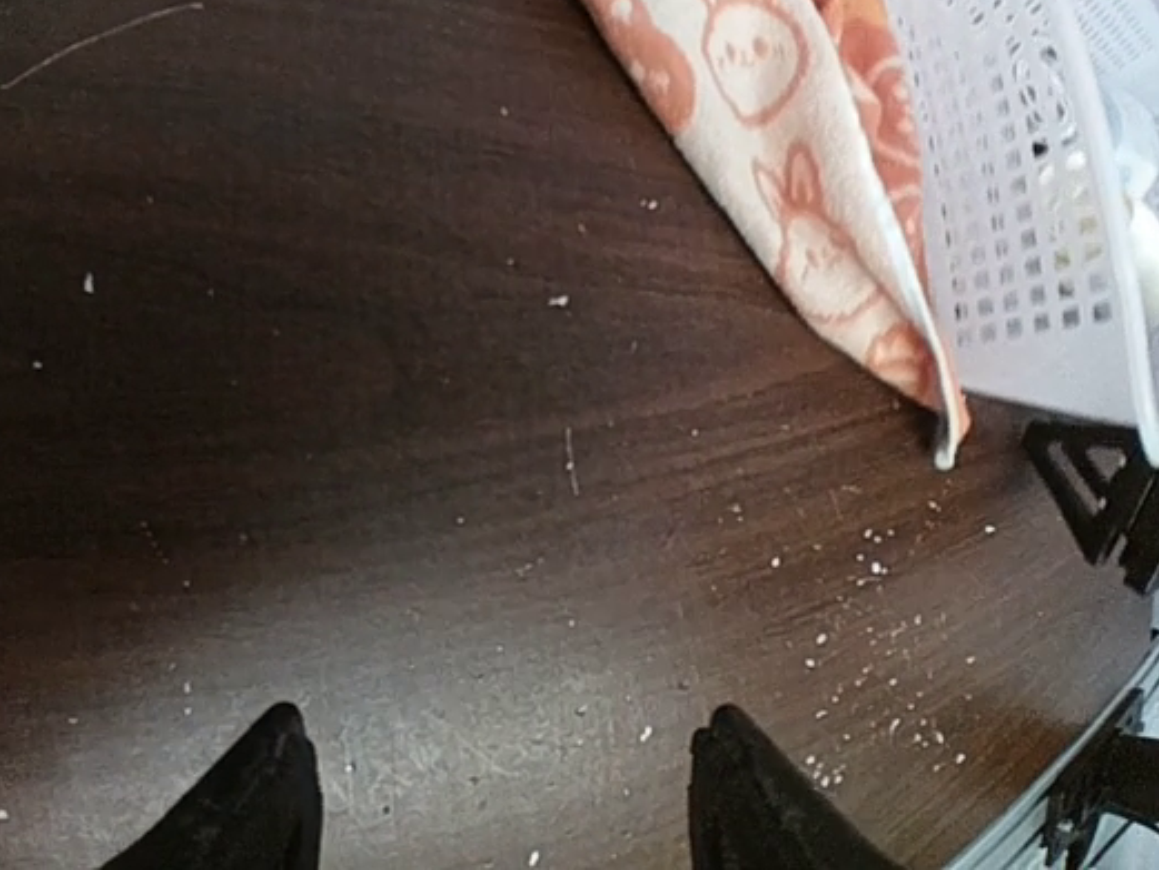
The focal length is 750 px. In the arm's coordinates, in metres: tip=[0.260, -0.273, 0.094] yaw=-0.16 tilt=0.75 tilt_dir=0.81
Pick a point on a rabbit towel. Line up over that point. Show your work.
Rabbit towel: pixel (737, 3)
Going straight down, the gripper lands at: (338, 634)
Error right in the image: about 0.112 m
Error up in the image: about 0.189 m
Image right, in the arm's axes = (cos(yaw), sin(yaw)) = (cos(-0.16), sin(-0.16)) = (0.987, -0.159)
Image up, in the arm's axes = (-sin(yaw), cos(yaw)) = (0.159, 0.987)
Move = error right * image right + error up * image up = 0.112 * (0.987, -0.159) + 0.189 * (0.159, 0.987) = (0.141, 0.169) m
New position = tip + move = (0.260, -0.273) + (0.141, 0.169) = (0.401, -0.104) m
Length of the move = sqrt(0.141^2 + 0.169^2) = 0.220 m
Already lined up (within 0.02 m)? 0.220 >= 0.02, so no
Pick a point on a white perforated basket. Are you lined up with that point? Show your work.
White perforated basket: pixel (1019, 12)
Going straight down, the gripper lands at: (338, 634)
Error right in the image: about 0.211 m
Error up in the image: about 0.200 m
Image right, in the arm's axes = (cos(yaw), sin(yaw)) = (cos(-0.16), sin(-0.16)) = (0.987, -0.159)
Image up, in the arm's axes = (-sin(yaw), cos(yaw)) = (0.159, 0.987)
Move = error right * image right + error up * image up = 0.211 * (0.987, -0.159) + 0.200 * (0.159, 0.987) = (0.240, 0.164) m
New position = tip + move = (0.260, -0.273) + (0.240, 0.164) = (0.500, -0.109) m
Length of the move = sqrt(0.240^2 + 0.164^2) = 0.291 m
Lined up (within 0.02 m)? 0.291 >= 0.02, so no
